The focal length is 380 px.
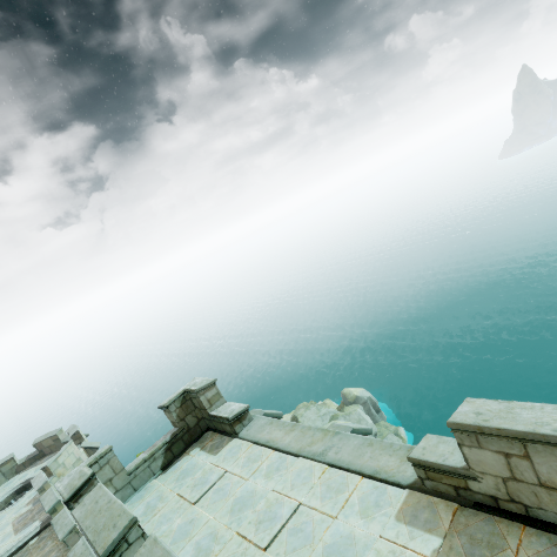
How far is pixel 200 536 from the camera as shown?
699cm

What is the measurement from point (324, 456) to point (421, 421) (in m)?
44.4

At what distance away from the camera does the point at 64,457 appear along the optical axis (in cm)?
2552

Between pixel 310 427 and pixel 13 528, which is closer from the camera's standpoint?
pixel 310 427

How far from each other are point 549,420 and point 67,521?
19.3 meters

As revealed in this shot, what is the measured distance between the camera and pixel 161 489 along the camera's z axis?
9169mm

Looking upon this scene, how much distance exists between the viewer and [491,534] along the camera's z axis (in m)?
4.35

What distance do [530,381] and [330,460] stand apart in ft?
164

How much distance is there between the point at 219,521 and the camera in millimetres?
7142

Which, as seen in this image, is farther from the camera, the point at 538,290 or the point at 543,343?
the point at 538,290

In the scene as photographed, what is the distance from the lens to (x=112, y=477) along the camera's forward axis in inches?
369

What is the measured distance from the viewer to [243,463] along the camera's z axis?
847 centimetres

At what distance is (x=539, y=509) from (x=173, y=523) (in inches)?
266

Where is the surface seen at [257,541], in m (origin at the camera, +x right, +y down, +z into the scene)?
(-0.30, 4.35, 6.17)

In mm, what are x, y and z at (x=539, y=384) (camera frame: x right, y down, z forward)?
(33469, 13741, 44452)

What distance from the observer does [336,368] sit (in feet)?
233

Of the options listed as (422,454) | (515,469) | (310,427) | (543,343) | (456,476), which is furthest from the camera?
(543,343)

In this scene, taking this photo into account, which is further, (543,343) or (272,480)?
(543,343)

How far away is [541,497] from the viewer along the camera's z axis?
13.1 feet

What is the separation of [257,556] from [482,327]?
202ft

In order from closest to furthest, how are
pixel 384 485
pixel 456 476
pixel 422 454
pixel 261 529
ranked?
pixel 456 476 → pixel 422 454 → pixel 384 485 → pixel 261 529

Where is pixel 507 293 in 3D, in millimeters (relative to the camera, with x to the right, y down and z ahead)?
(47773, 3338, 73566)

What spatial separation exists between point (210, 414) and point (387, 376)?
51842mm
